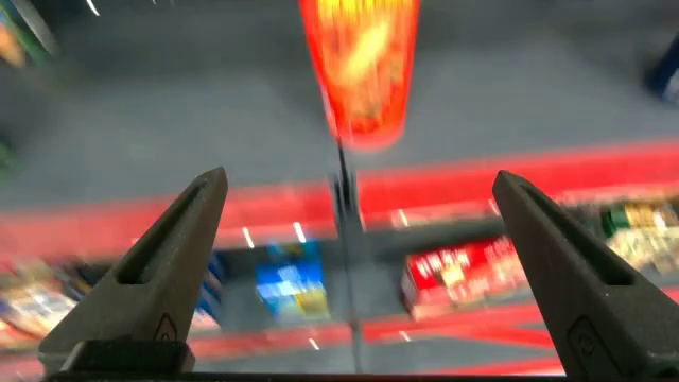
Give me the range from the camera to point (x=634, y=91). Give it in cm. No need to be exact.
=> 31 centimeters
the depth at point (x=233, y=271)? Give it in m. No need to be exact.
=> 0.67 meters
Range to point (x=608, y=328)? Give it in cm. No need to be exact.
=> 7 centimeters
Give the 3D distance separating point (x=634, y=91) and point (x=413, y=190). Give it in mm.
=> 223 millimeters
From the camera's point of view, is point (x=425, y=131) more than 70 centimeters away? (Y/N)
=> N
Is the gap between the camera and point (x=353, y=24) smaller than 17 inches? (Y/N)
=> Y
